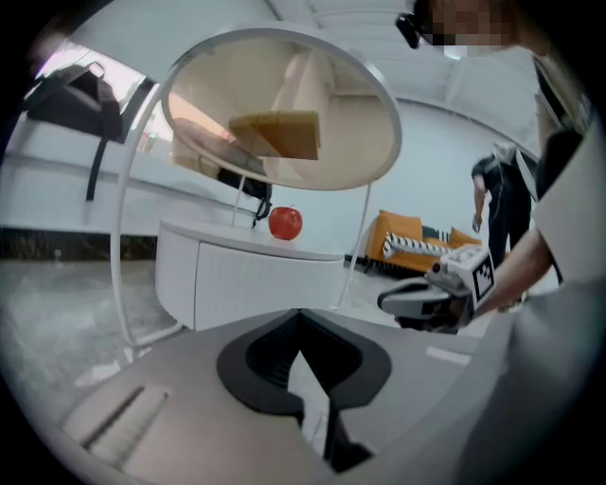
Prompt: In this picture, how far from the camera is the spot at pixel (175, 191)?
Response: 0.469 metres from the camera.

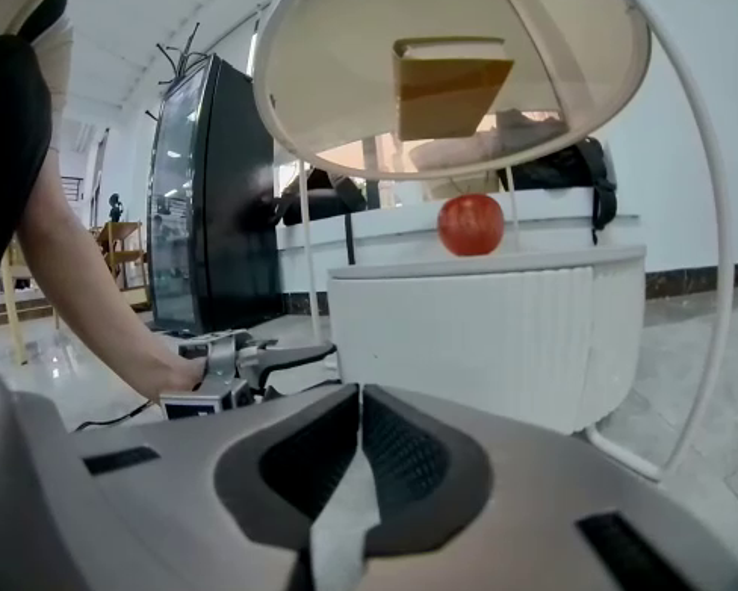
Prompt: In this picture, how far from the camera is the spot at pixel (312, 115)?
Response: 0.299 metres from the camera.

